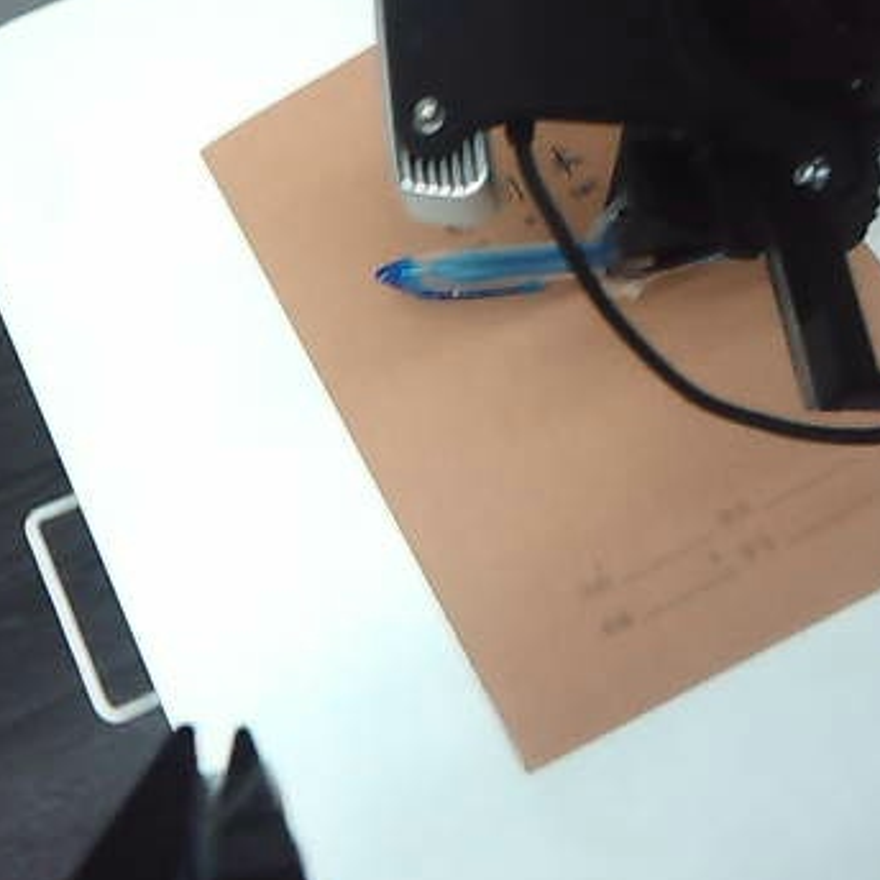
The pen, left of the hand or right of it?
right

